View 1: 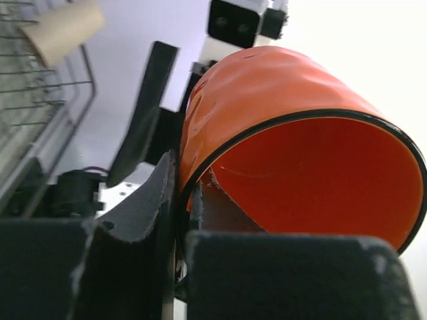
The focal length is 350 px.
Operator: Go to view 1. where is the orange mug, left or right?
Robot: Right
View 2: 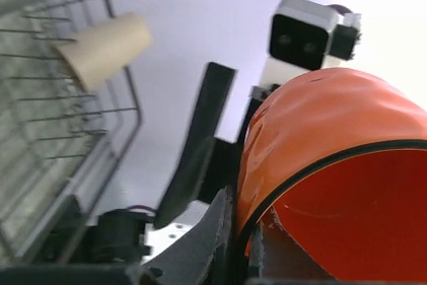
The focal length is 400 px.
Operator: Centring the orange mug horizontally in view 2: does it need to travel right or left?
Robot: Left
